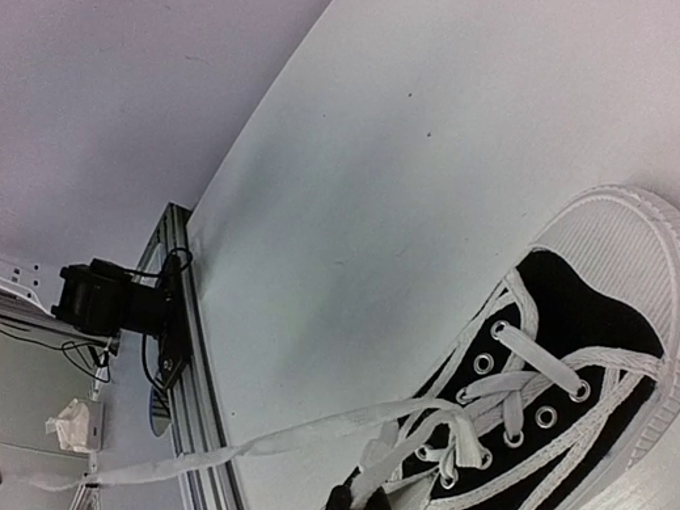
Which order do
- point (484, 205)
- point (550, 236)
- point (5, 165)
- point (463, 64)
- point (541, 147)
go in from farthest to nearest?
1. point (5, 165)
2. point (463, 64)
3. point (484, 205)
4. point (541, 147)
5. point (550, 236)

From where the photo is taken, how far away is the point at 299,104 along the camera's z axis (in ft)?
1.64

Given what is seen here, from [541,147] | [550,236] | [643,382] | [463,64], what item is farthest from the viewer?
[463,64]

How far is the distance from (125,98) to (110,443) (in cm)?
57.4

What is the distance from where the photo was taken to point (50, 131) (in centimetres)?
53.3

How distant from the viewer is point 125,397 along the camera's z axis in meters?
0.67

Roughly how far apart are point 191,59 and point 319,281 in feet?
1.25

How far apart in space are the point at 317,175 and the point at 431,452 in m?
0.30

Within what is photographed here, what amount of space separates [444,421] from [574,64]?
22.0 cm

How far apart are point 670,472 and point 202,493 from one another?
0.41 metres

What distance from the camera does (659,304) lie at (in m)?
0.13

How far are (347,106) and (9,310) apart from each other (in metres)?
0.69

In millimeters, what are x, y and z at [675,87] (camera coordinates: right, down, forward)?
(173, -90, 179)

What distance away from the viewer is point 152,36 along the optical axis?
505 mm

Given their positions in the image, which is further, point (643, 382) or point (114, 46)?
point (114, 46)

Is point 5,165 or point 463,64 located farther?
point 5,165

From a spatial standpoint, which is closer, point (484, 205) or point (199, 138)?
point (484, 205)

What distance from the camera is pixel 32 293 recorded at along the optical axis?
0.45m

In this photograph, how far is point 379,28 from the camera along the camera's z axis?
419 mm

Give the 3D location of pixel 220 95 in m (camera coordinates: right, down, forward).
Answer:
(-0.167, -0.223, 0.589)

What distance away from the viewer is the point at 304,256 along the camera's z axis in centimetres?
39.1

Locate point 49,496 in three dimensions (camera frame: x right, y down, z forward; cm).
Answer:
(-124.7, 99.9, 145.0)

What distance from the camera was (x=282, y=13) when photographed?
0.54m
